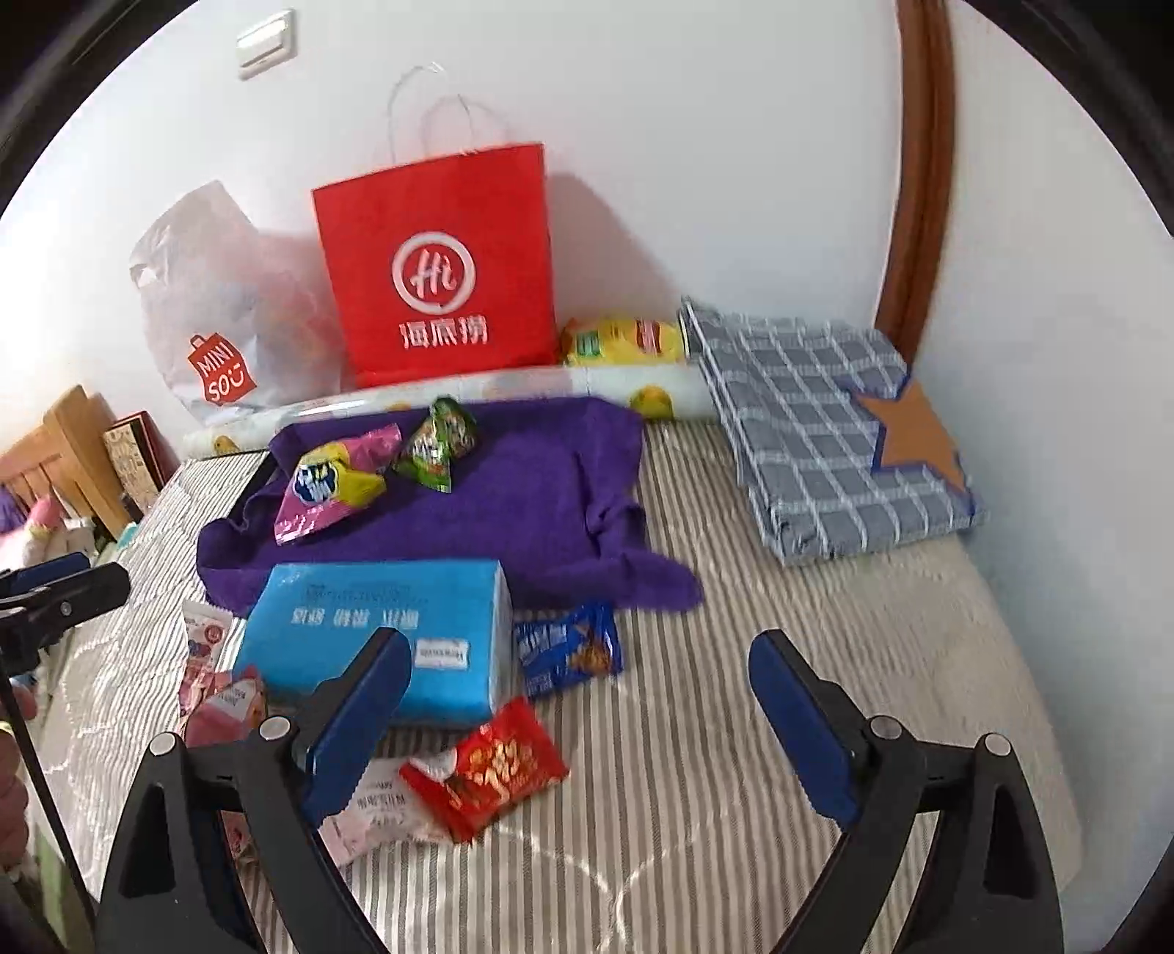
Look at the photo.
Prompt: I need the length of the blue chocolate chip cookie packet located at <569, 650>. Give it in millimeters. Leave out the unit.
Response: 58

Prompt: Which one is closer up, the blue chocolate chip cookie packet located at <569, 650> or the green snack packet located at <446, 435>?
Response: blue chocolate chip cookie packet

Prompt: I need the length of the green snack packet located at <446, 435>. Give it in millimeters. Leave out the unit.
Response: 75

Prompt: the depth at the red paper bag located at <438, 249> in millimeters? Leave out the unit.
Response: 354

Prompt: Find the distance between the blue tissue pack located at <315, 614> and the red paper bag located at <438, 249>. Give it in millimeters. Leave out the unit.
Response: 332

